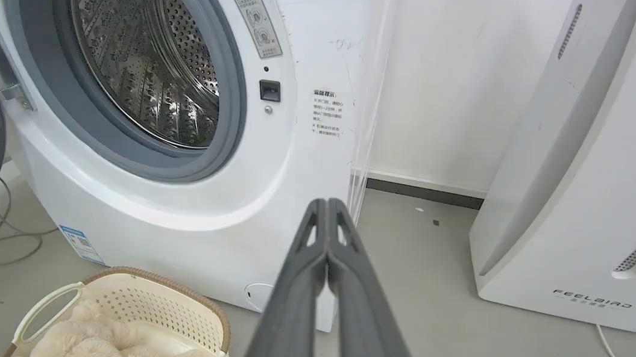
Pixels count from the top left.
### How far are the surface at 225,324 and the cream basket @ 171,313 from each other?
A. 7.3 centimetres
B. 15.6 centimetres
B.

### What's the depth of the surface at 143,26 in this frame?
A. 58.4 centimetres
B. 111.9 centimetres
C. 30.5 centimetres
A.

### Given the cream basket @ 171,313 and the surface at 67,124, return the one closer to the camera.
A. the cream basket @ 171,313
B. the surface at 67,124
B.

### Figure out whether the surface at 225,324 or the surface at 447,356 is nearer the camera.
A. the surface at 447,356
B. the surface at 225,324
B.

### How far into the scene is the surface at 185,166, counting from the camera?
A. 22.7 centimetres
B. 42.9 centimetres
B.

### Which is closer to the camera if you compare the surface at 132,186 and the surface at 613,129?
A. the surface at 613,129
B. the surface at 132,186
A.

